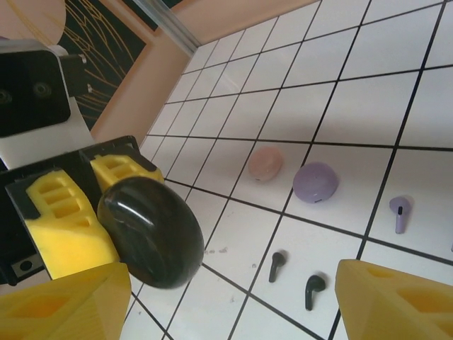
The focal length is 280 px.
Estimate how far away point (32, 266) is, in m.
0.166
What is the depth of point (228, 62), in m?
0.629
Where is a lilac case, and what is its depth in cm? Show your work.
Position in the image: (316, 181)
Opposite edges: (299, 199), (330, 167)
Apparent size = sqrt((330 - 299)**2 + (199 - 167)**2) = 45 px
Physical size ~ 4.9 cm
Distance from the camera = focal length * physical size / apparent size = 280 * 4.9 / 45 = 30.5 cm
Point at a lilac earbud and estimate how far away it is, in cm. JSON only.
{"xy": [400, 214], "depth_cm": 24.2}
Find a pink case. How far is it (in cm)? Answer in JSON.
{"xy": [265, 163], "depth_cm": 37.5}
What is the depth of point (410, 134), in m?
0.280
